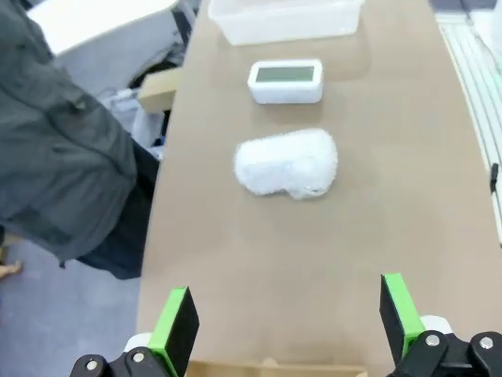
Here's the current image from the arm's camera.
Operator: What displacement of the wrapped clock at (287, 162), in camera-frame left/right, up/down and forward/back, would make it coincide with the bare clock at (286, 80)?
(A) left by 0.2 cm / up by 16.2 cm / forward by 10.7 cm (B) left by 0.2 cm / down by 16.2 cm / forward by 10.7 cm
Robot: (A)
Operator: Estimate the width of the wrapped clock at (287, 162): is it below 12 cm?
(A) Yes (B) No
Robot: (A)
